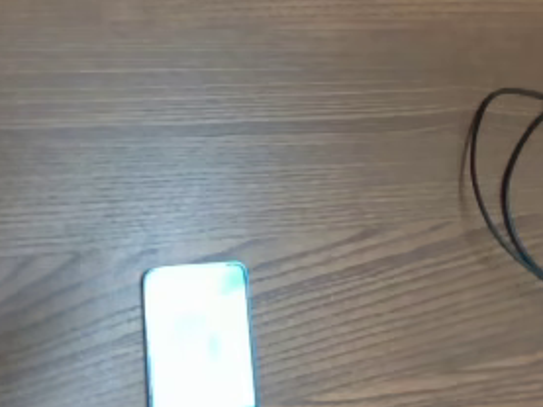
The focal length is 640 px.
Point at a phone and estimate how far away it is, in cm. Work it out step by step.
Location: (197, 294)
Edges: (148, 372), (254, 365)
Size in pixels = sqrt((254 - 148)^2 + (372 - 365)^2) = 106 px
Physical size: about 7.5 cm
Distance = focal length * physical size / size in pixels = 640 * 7.5 / 106 = 45.3 cm
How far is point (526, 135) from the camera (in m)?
0.618
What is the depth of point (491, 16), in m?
0.645
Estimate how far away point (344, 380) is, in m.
0.487
